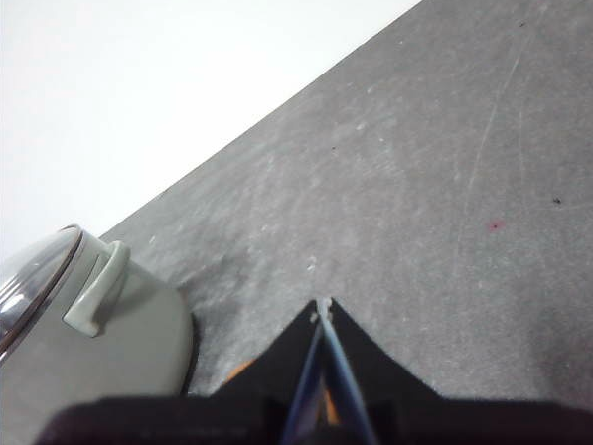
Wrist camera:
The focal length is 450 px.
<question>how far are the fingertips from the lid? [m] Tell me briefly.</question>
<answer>Roughly 0.410 m.</answer>
